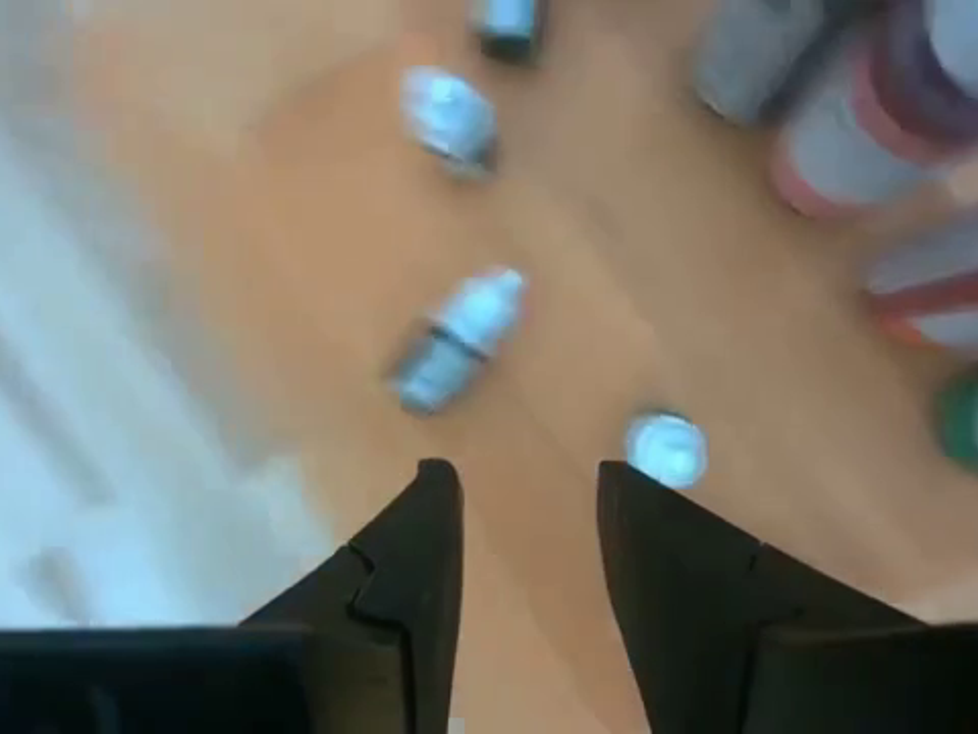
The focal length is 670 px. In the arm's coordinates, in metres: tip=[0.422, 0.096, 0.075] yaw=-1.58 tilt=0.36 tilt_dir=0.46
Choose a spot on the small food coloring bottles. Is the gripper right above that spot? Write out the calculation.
Small food coloring bottles: at (453, 341)
Where the gripper would land: (553, 421)
Error right in the image ≈ -0.027 m
Error up in the image ≈ 0.023 m
Image right, in the arm's axes = (cos(yaw), sin(yaw)) = (cos(-1.58), sin(-1.58)) = (-0.009, -1.000)
Image up, in the arm's axes = (-sin(yaw), cos(yaw)) = (1.000, -0.009)
Move = error right * image right + error up * image up = -0.027 * (-0.009, -1.000) + 0.023 * (1.000, -0.009) = (0.023, 0.027) m
Target = tip + move = (0.422, 0.096) + (0.023, 0.027) = (0.445, 0.123) m
Distance to move = sqrt(0.023^2 + 0.027^2) = 0.035 m
Lined up (within 0.02 m)? 0.035 >= 0.02, so no
